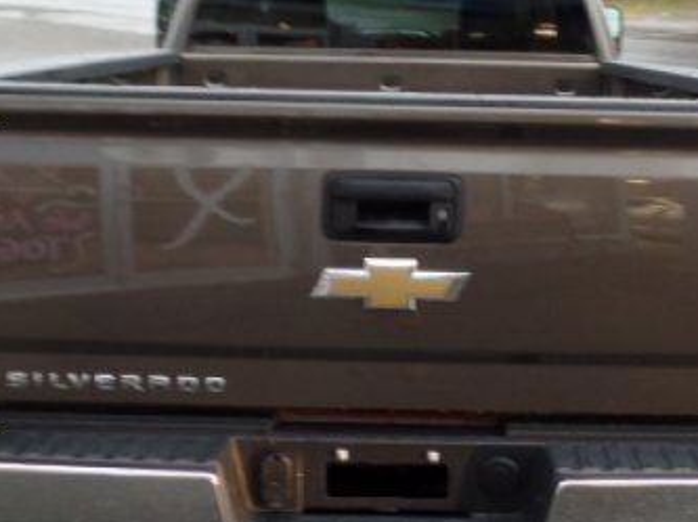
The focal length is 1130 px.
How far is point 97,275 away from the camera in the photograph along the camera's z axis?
2.66m

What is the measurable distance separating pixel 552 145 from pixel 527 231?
0.20 m

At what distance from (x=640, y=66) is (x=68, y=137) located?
2.50 meters

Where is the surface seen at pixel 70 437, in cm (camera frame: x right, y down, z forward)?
(-67, 42, 271)

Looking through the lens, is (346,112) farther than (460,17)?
No

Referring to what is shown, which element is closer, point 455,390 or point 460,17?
point 455,390

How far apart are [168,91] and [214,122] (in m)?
0.14

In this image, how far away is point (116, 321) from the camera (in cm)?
270

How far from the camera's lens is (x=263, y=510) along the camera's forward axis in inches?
108

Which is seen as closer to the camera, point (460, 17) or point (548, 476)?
point (548, 476)

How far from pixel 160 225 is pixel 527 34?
2782mm

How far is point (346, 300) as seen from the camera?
8.63 ft

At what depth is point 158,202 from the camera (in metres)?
2.62

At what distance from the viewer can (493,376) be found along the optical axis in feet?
8.82

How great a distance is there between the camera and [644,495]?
252cm

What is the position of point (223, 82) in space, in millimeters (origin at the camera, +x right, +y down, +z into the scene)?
(-527, -747, 4841)

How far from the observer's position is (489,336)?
2657 mm

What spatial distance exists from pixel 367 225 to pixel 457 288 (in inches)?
10.0

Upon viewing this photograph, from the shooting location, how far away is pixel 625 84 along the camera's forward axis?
4463mm

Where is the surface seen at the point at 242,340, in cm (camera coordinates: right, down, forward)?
(-25, 19, 269)

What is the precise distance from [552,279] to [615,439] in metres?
0.44
